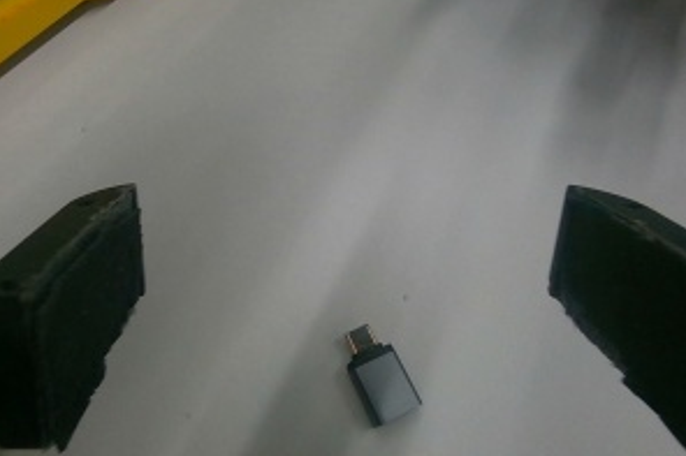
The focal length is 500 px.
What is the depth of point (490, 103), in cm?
21.4
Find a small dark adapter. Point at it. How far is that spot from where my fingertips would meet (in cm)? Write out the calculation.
Where the fingertips would meet: pixel (349, 207), depth: about 11.2 cm
Small dark adapter: pixel (376, 371), depth: about 14.1 cm
Ahead = object depth - fingertip depth = 14.1 - 11.2 = 2.9 cm
Right of the fingertips: about 1.1 cm
Down from the fingertips: about 4.8 cm
Straight-line distance = sqrt(ahead^2 + right^2 + down^2) = sqrt(2.9^2 + 1.1^2 + 4.8^2) = 5.7 cm
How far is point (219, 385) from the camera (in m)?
0.141
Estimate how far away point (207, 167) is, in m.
0.180
